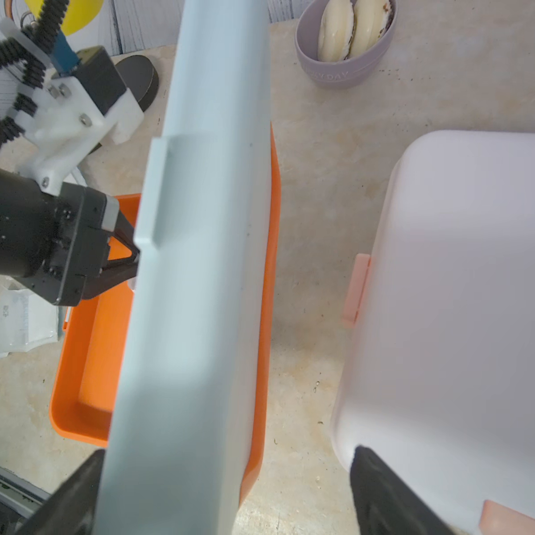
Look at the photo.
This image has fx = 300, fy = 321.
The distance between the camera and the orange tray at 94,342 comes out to 0.315 m.
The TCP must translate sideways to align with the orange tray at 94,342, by 0.148 m to the left.
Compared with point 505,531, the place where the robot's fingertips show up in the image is higher.
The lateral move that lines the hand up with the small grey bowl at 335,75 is 0.118 m to the right.
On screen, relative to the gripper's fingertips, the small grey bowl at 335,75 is higher.
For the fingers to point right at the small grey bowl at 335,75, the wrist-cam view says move up.
